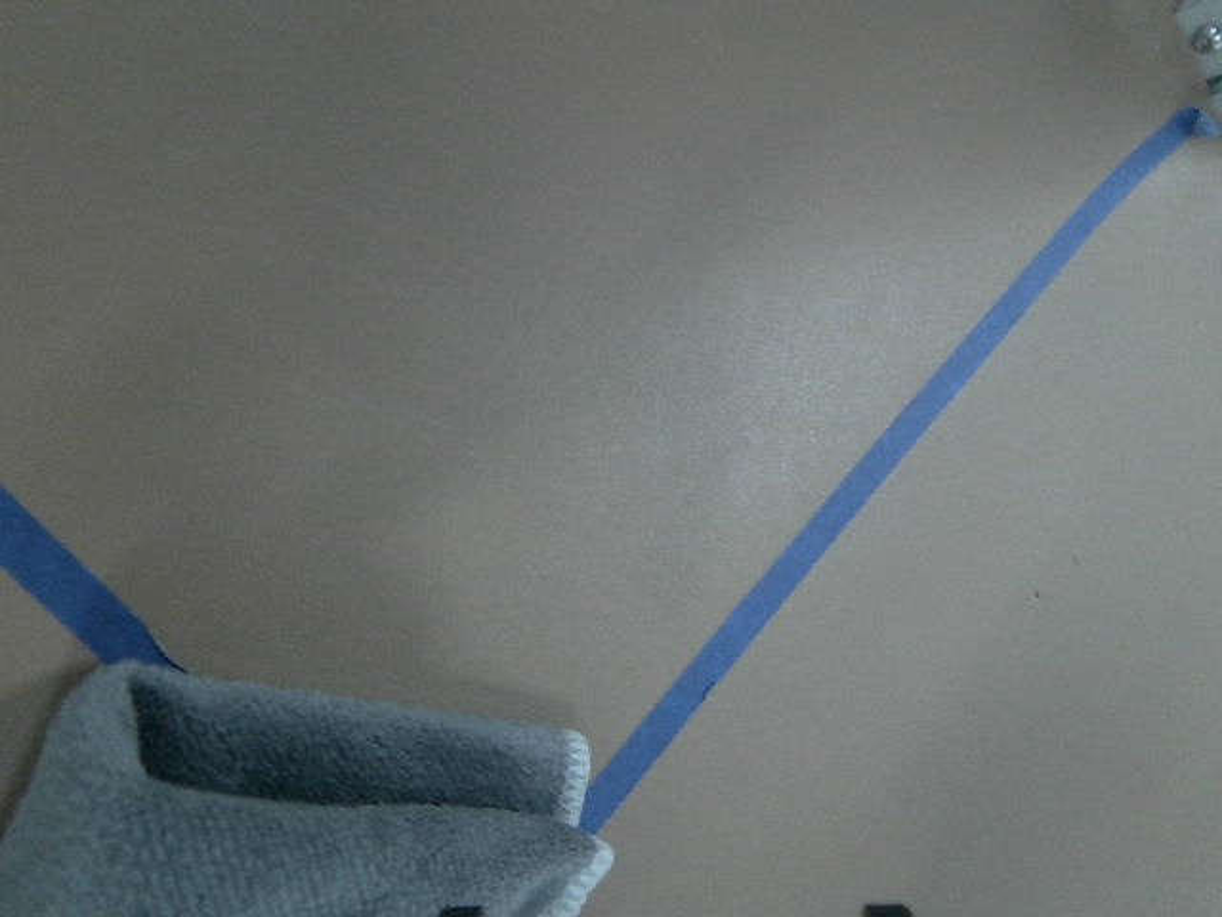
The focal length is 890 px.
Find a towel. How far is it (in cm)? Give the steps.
Position in the image: (201, 797)
Opposite edges: (29, 789), (583, 789)
Apparent size = 583 − 29 = 554 px
Real size ≈ 10.6 cm
Depth = focal length × real size ÷ apparent size = 890 × 10.6 ÷ 554 = 17.0 cm
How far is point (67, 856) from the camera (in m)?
0.15
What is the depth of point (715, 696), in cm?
23.2
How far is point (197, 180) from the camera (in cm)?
18.4
